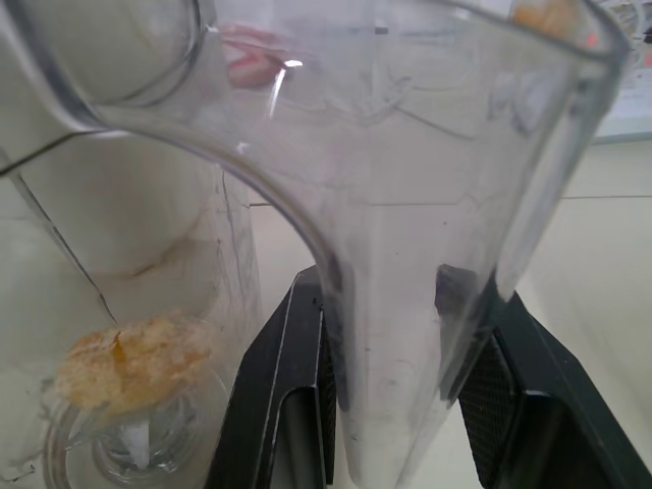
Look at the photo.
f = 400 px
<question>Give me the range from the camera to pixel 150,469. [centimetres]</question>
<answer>11.3</answer>
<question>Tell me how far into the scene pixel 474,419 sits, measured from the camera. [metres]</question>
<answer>0.071</answer>
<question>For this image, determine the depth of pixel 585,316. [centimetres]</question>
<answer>19.9</answer>
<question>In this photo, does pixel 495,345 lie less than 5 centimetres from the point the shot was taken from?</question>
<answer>No.</answer>
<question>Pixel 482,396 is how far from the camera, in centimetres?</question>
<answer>6.8</answer>
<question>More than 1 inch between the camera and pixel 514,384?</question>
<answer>Yes.</answer>
